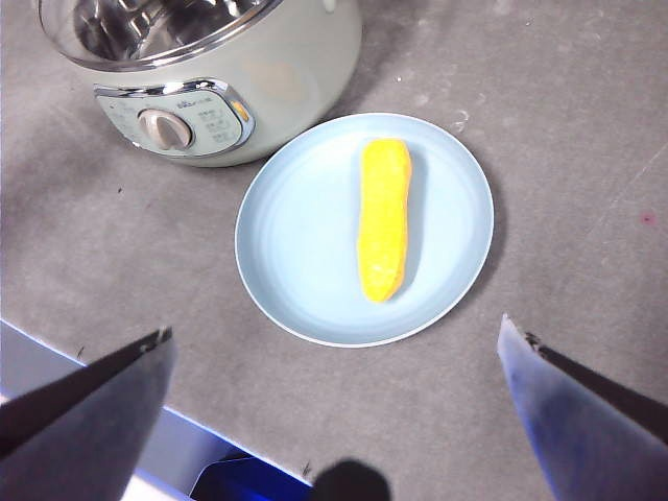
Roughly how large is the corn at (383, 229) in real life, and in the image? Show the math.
True span ≈ 12.7 cm
Opposite edges: (381, 302), (387, 138)
Span in the image = √((387 − 381)² + (302 − 138)²) = 164 px
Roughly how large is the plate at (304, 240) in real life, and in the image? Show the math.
True span ≈ 20.0 cm
Opposite edges: (235, 230), (493, 230)
Span in the image = 493 − 235 = 258 px
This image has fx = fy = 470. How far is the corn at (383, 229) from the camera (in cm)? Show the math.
Depth = focal length × true span ÷ span in the image = 470 × 12.7 ÷ 164 = 36.4 cm
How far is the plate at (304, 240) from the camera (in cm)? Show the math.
Depth = focal length × true span ÷ span in the image = 470 × 20.0 ÷ 258 = 36.4 cm
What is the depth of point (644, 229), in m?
0.331
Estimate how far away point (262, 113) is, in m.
0.369
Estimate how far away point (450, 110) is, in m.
0.412
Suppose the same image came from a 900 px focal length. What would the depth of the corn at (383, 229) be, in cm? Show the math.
Depth = focal length × true span ÷ span in the image = 900 × 12.7 ÷ 164 = 69.7 cm
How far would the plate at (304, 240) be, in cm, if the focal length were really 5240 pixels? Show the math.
Depth = focal length × true span ÷ span in the image = 5240 × 20.0 ÷ 258 = 406.2 cm
